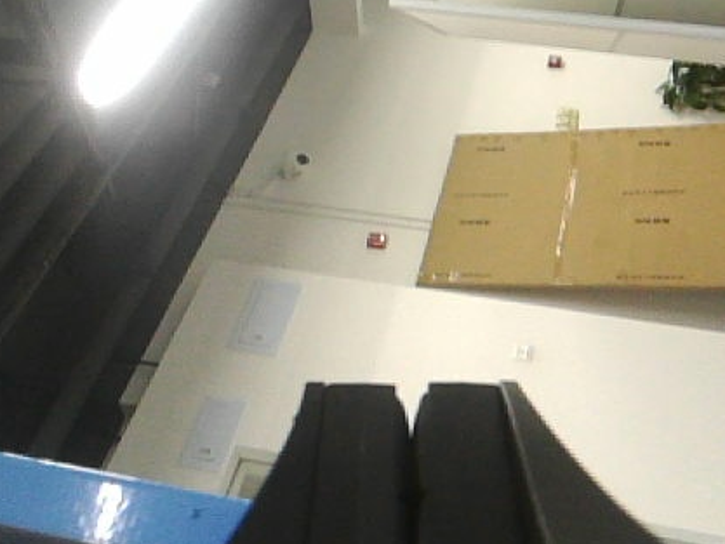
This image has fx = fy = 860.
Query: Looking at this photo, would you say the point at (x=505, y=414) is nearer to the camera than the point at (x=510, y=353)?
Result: Yes.
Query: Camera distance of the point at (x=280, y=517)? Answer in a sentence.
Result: Seen from the camera, the point at (x=280, y=517) lies at a depth of 93 mm.
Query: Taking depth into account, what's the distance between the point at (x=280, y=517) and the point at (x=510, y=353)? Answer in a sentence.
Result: distance from the point at (x=280, y=517) to the point at (x=510, y=353) is roughly 3406 mm
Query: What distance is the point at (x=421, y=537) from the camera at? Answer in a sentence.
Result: From the lens, the point at (x=421, y=537) is about 90 mm away.
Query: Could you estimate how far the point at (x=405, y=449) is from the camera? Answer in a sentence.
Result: Judging by eye, the point at (x=405, y=449) is 103 mm from the camera.
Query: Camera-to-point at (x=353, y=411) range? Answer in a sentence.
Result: The depth at the point at (x=353, y=411) is 109 mm.
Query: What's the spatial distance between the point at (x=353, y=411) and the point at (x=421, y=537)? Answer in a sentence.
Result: Measured point to point, the point at (x=353, y=411) and the point at (x=421, y=537) are 23 mm apart.
